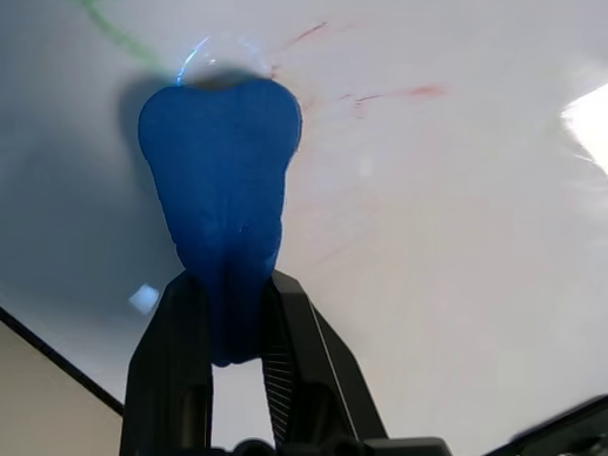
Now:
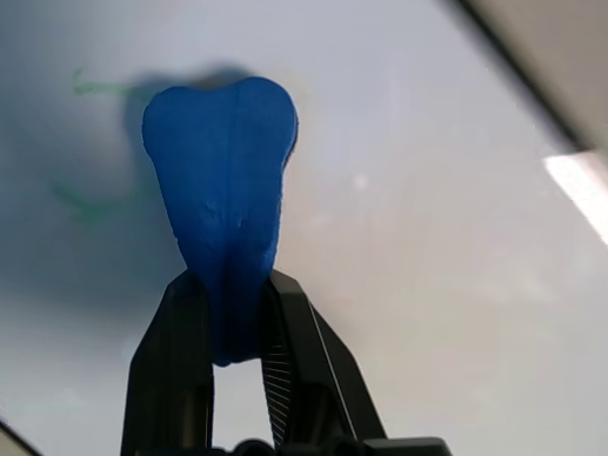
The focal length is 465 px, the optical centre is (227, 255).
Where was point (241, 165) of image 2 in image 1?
moved
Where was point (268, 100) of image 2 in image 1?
moved
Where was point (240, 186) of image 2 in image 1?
moved
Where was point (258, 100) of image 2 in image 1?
moved
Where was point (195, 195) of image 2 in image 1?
moved
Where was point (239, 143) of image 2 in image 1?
moved
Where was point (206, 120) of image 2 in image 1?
moved
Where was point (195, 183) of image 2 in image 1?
moved
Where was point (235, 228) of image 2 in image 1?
moved
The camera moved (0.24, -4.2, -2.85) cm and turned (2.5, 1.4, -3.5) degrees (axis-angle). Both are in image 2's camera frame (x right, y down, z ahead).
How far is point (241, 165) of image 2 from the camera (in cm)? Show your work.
Match in image 1: it moved, so can't triangulate
Estimated depth ≈ 11.4 cm
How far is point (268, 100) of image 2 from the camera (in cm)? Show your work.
Match in image 1: it moved, so can't triangulate
Estimated depth ≈ 11.4 cm
